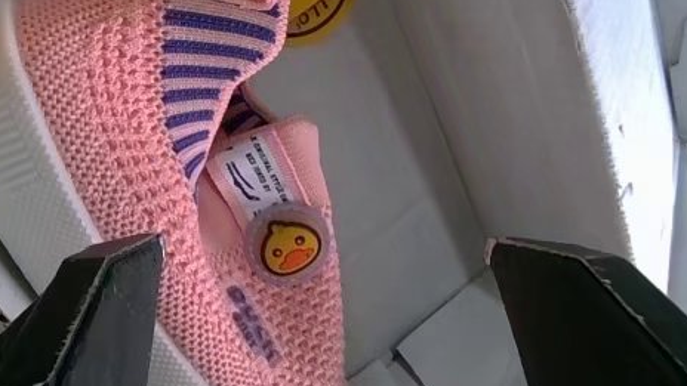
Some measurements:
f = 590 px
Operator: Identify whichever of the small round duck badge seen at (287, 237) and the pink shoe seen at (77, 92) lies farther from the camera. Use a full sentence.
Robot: Of the small round duck badge seen at (287, 237) and the pink shoe seen at (77, 92), the camera is farther from the small round duck badge.
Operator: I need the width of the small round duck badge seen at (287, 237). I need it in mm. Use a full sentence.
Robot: The small round duck badge seen at (287, 237) is approximately 21 millimeters in width.
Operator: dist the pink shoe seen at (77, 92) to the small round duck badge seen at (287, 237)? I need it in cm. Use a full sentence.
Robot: A straight line from the pink shoe seen at (77, 92) to the small round duck badge seen at (287, 237) would be 6.5 centimeters long.
